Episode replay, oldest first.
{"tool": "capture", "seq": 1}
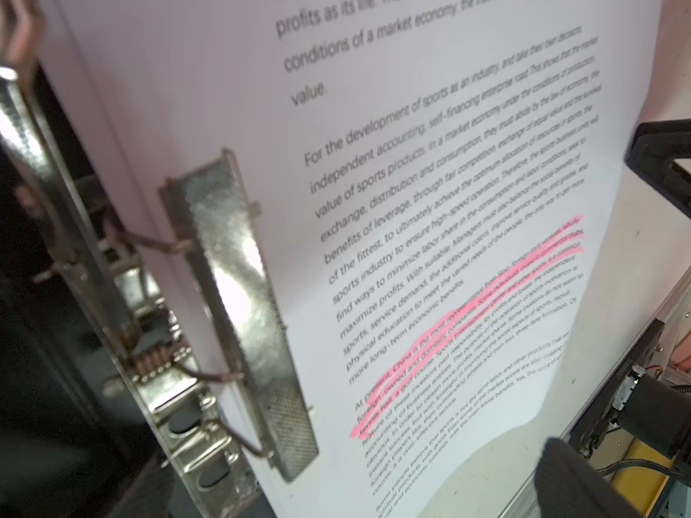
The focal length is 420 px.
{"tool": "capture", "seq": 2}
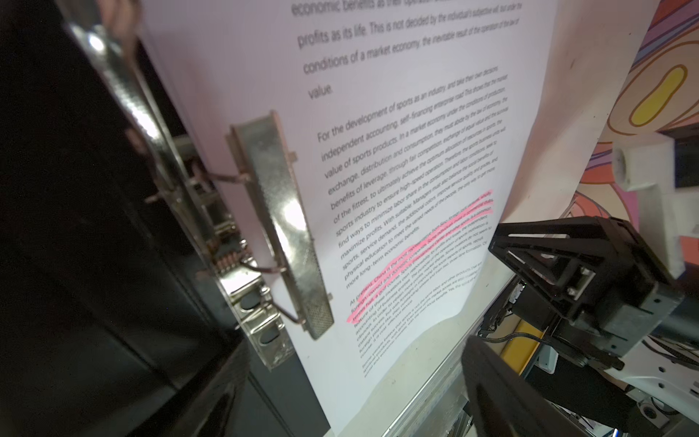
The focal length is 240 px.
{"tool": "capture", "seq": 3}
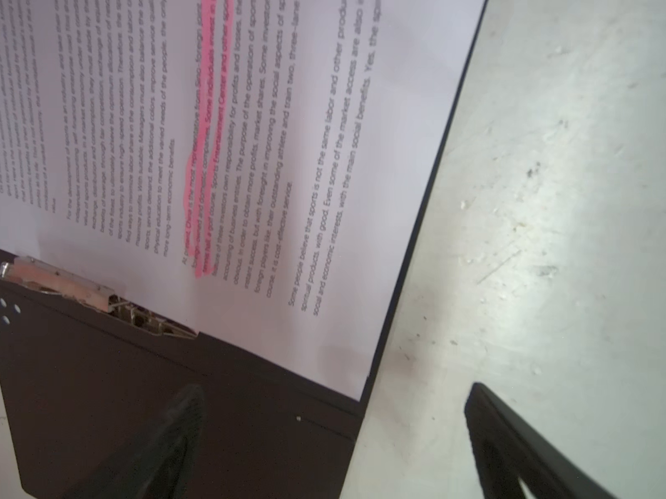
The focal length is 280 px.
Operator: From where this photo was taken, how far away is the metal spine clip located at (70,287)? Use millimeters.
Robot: 179
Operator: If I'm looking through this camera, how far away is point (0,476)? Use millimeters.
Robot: 307
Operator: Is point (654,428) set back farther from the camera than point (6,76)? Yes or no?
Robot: no
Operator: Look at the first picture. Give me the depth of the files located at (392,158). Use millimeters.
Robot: 111
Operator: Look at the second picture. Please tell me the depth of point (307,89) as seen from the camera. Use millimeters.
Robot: 78
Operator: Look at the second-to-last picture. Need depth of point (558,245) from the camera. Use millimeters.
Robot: 208
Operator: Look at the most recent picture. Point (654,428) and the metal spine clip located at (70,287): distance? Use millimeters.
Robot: 314
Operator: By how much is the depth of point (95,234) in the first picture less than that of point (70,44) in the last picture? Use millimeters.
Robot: 66
